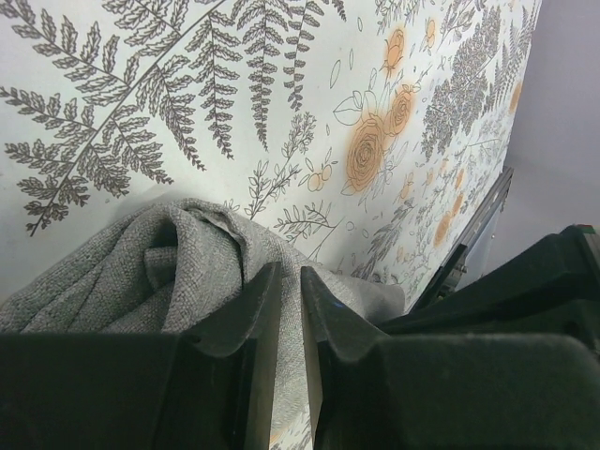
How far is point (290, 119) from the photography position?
5.87 inches

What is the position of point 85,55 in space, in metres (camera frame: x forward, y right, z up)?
(0.086, -0.049, 0.041)

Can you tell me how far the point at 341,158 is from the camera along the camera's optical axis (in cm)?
18.9

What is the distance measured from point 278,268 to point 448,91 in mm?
215

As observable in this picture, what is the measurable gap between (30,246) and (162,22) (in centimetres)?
6.7

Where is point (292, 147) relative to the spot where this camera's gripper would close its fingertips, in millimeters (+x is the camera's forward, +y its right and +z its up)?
(7, 1, 52)

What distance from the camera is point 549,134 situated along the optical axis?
20.58 inches

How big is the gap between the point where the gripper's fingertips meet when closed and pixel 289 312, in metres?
0.022

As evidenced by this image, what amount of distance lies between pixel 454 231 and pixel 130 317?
40.8cm

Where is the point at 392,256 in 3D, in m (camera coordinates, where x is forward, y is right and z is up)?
(0.296, 0.080, -0.023)

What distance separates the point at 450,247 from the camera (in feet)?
1.465

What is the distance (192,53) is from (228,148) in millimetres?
33

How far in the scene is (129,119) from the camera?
100 millimetres

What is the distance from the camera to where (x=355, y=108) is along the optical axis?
18.3 centimetres

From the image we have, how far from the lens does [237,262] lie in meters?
0.129

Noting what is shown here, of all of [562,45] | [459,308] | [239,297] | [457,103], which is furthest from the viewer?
[562,45]

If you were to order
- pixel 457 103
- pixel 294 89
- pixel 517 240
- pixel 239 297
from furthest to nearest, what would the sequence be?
pixel 517 240
pixel 457 103
pixel 294 89
pixel 239 297

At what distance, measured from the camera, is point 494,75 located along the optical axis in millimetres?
353

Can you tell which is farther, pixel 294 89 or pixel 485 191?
pixel 485 191

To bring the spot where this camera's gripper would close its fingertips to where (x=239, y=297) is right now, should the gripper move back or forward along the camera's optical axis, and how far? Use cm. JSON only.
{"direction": "back", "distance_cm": 4.6}

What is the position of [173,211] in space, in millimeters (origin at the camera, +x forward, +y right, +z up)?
(109, -35, 5)

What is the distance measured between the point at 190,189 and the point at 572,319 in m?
0.163

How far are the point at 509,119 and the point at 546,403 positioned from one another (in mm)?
535

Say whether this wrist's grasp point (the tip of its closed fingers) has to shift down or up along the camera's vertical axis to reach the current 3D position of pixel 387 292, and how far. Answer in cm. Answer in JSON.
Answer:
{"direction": "down", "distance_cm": 2.8}

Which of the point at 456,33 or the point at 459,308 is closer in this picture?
the point at 459,308

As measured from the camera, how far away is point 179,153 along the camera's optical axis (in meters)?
0.115

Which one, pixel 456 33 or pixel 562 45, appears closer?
pixel 456 33
